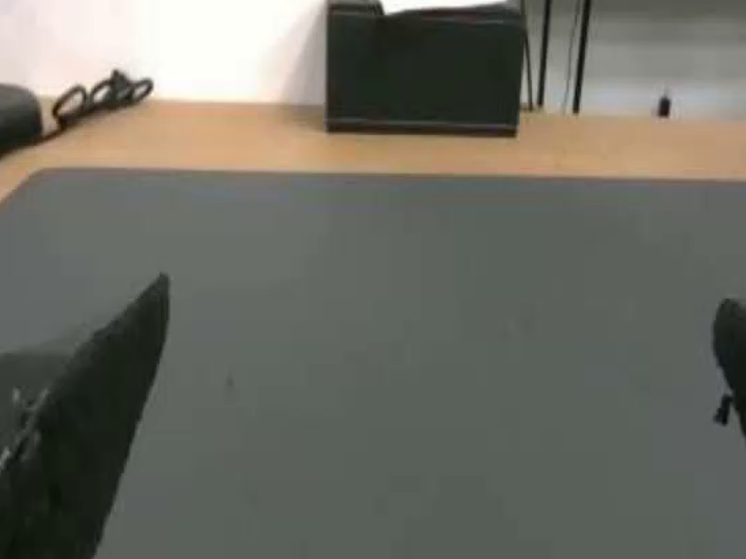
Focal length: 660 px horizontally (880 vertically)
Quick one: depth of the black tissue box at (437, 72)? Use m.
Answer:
about 0.649 m
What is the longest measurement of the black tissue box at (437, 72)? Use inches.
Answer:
about 7.7 in
